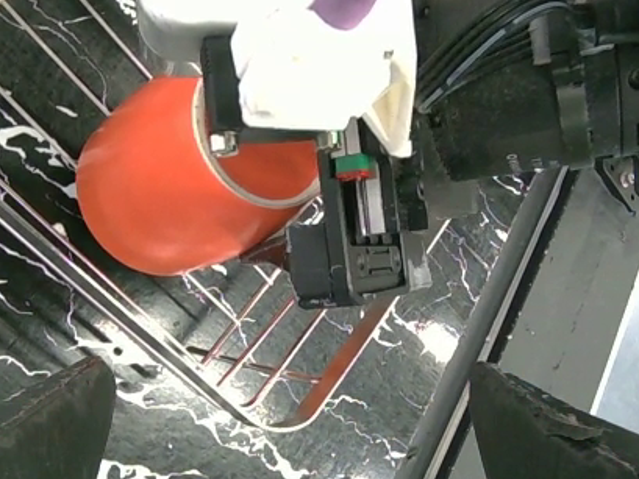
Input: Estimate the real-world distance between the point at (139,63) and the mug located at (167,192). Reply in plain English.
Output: approx 12.9cm
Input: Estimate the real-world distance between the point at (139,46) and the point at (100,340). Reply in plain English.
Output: approx 15.7cm
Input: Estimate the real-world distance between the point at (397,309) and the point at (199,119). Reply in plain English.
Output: approx 23.6cm
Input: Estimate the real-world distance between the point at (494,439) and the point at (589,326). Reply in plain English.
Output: approx 43.8cm
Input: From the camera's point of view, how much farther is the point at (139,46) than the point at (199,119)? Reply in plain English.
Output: The point at (139,46) sits 11.8cm further back.
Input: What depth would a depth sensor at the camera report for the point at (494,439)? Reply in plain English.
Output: Somewhere near 13.7cm.
